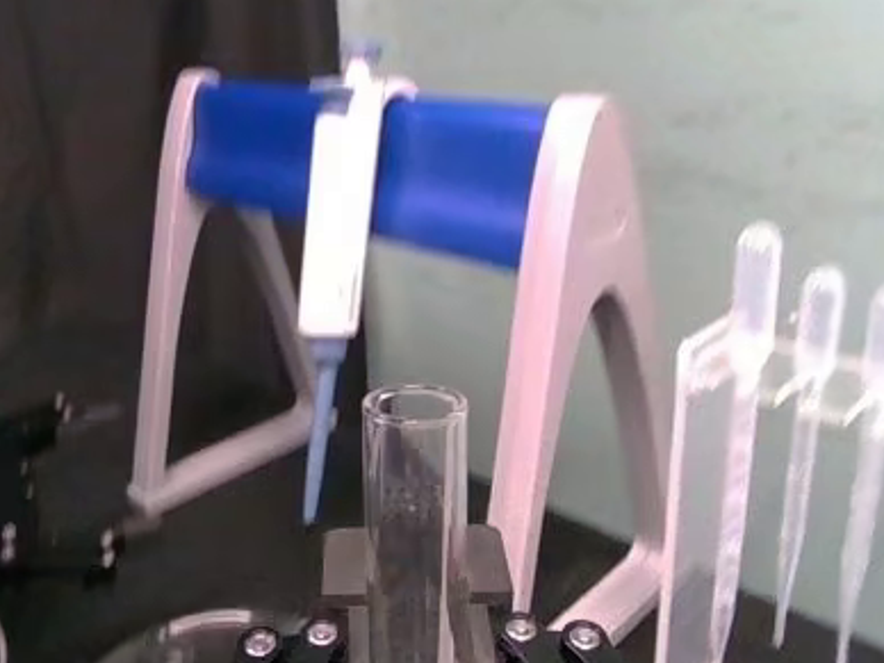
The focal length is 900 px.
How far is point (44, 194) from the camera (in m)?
0.861
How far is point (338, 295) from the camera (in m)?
0.427
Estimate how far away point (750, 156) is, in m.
0.714
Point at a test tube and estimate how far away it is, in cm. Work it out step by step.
Position in the image: (404, 504)
Edges: (367, 562), (459, 562)
Size in pixels = 459 - 367 = 92 px
Real size: about 1.4 cm
Distance = focal length * real size / size in pixels = 900 * 1.4 / 92 = 13.7 cm
